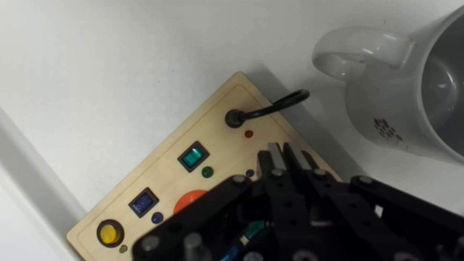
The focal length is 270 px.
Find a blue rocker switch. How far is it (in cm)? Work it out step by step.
Pixel: (143, 202)
Endpoints: (137, 196), (150, 209)
Size in pixels = sqrt((150 - 137)^2 + (209 - 196)^2) = 18 px
True size: about 1.4 cm
Depth = focal length * true size / size in pixels = 270 * 1.4 / 18 = 21.0 cm
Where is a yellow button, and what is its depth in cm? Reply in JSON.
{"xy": [109, 234], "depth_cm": 21.1}
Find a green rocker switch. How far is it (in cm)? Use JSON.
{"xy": [193, 156], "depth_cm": 19.8}
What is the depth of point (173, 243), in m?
0.083
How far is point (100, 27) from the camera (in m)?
0.231
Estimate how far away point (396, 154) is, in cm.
21.0
